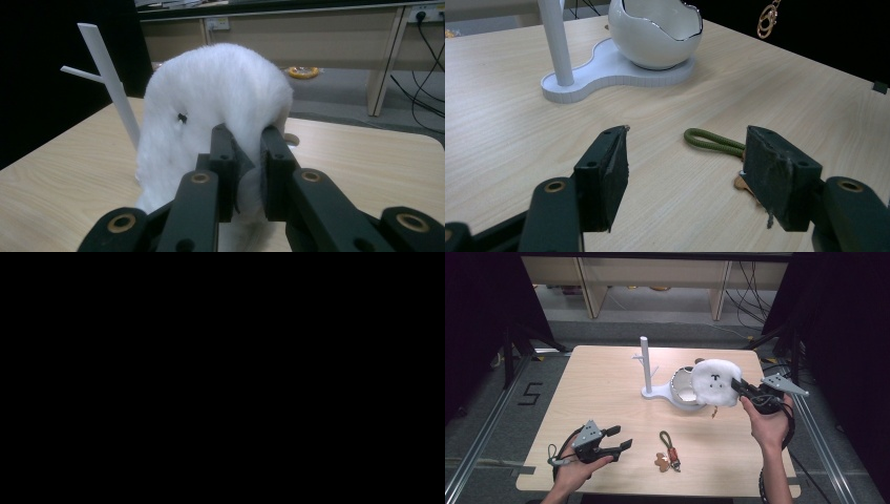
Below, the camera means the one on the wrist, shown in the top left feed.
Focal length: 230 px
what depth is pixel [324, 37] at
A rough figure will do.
138 cm

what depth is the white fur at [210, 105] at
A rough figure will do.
12 cm

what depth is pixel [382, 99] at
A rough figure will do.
143 cm

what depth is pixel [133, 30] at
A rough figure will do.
135 cm

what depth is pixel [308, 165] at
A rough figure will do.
39 cm

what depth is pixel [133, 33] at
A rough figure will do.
135 cm

